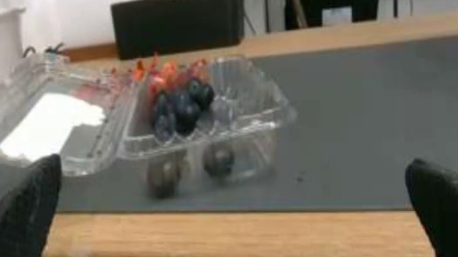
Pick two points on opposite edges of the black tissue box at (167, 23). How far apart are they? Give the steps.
True size ≈ 21.9 cm
Edge pixels: (115, 31), (240, 13)
Apparent size = √((240 − 115)² + (31 − 13)²) = 126 px
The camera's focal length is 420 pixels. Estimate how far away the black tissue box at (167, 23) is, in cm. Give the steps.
Distance = focal length × true size ÷ apparent size = 420 × 21.9 ÷ 126 = 73.0 cm
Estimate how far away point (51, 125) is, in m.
0.285
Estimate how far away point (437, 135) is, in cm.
23.3
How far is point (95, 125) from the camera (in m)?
0.295
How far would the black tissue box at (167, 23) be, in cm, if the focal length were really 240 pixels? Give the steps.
Distance = focal length × true size ÷ apparent size = 240 × 21.9 ÷ 126 = 41.7 cm
